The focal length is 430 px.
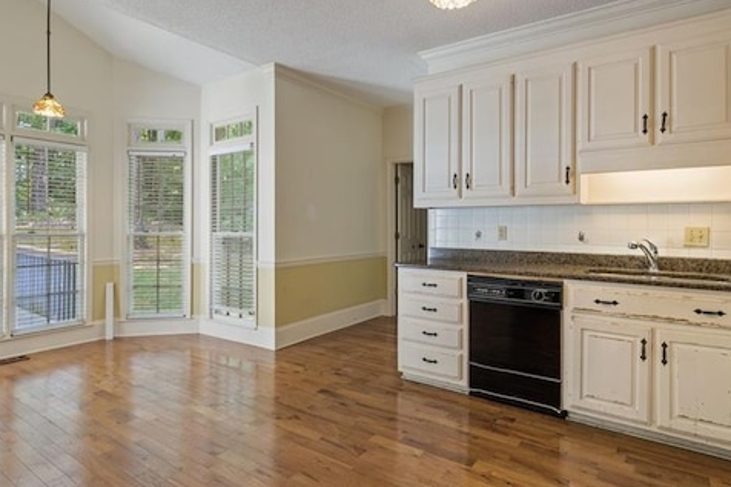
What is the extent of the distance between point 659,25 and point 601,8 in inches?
20.7

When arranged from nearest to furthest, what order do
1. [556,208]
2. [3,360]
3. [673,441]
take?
[673,441] → [556,208] → [3,360]

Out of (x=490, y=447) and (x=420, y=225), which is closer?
(x=490, y=447)

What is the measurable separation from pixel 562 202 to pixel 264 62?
3.15 m

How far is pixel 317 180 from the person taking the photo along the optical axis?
16.5 ft

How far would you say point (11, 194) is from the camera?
435 cm

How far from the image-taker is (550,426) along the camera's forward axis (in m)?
2.74

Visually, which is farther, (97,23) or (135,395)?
(97,23)

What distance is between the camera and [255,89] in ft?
15.3

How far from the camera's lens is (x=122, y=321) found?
5.14 metres

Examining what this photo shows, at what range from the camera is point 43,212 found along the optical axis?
4.62 metres

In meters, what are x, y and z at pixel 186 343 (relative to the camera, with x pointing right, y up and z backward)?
(-1.92, -1.07, -4.84)

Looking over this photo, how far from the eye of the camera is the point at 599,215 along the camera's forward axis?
3.13 metres

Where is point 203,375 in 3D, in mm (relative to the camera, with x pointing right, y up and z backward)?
(-1367, -1111, -3809)

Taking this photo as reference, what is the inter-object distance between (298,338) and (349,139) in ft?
8.24

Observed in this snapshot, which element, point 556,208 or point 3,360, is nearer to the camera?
point 556,208

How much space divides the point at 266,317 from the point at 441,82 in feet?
9.53

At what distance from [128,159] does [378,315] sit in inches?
144

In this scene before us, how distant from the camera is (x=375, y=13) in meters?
3.11

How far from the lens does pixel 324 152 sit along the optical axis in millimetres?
5134

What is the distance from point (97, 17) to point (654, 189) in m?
5.25

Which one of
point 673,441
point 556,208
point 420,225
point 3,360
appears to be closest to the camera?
point 673,441

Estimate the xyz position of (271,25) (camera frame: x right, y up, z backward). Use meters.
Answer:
(-0.75, 1.74, -3.42)
